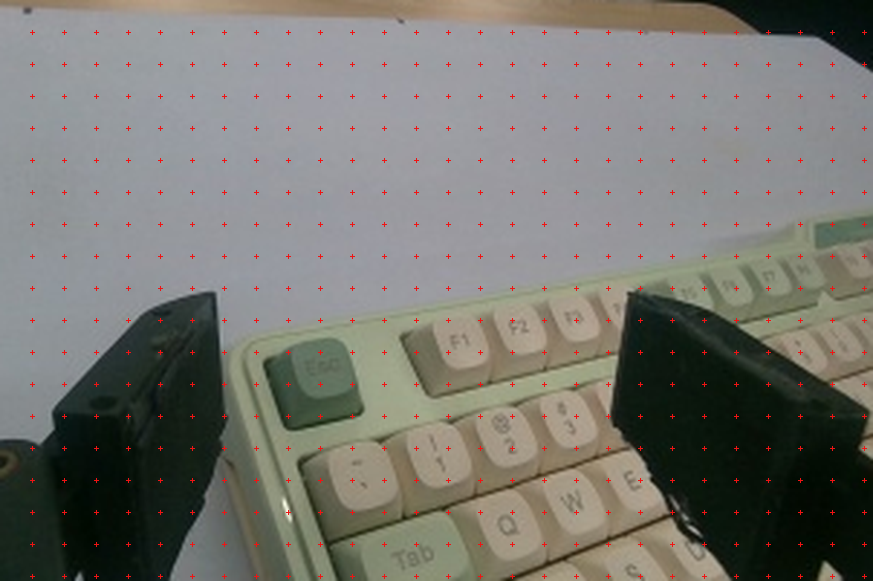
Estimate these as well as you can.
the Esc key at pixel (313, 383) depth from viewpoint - 0.140 metres
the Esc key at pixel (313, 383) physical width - 0.019 metres
